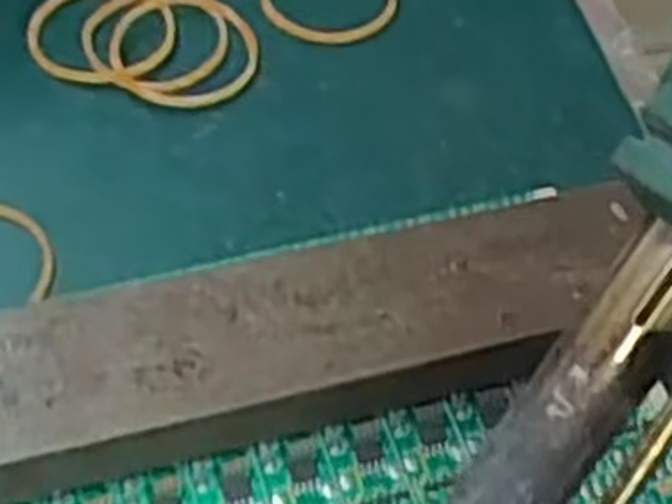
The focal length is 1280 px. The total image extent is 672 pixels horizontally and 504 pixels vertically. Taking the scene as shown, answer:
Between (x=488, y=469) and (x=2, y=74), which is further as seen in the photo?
(x=2, y=74)

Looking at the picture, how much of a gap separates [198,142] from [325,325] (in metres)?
0.067

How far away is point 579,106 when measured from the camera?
285mm

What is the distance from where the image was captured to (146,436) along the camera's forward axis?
0.215 m

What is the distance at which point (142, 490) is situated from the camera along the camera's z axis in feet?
0.737

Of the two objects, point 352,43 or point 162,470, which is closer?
point 162,470

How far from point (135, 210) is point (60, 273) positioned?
20 millimetres

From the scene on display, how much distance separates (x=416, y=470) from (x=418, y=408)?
12mm

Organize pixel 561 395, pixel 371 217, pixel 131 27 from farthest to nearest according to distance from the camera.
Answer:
1. pixel 131 27
2. pixel 371 217
3. pixel 561 395

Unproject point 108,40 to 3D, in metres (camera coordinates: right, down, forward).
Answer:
(-0.051, -0.048, 0.291)

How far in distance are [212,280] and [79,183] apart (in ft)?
0.167

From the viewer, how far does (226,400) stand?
0.713ft

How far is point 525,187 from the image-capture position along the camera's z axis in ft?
0.882

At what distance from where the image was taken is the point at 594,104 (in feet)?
0.938

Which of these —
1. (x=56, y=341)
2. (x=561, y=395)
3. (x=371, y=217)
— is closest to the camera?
(x=561, y=395)

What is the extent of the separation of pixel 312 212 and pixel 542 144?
5.4cm

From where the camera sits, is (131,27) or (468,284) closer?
(468,284)

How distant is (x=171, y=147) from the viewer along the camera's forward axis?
0.897 feet

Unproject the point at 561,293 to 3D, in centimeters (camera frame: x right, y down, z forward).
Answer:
(4.1, 0.8, 23.2)

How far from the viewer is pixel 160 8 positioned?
0.974ft

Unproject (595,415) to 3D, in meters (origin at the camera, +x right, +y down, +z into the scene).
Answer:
(0.031, 0.020, 0.152)

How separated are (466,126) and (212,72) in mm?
58

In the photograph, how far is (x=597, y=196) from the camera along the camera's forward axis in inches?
9.71
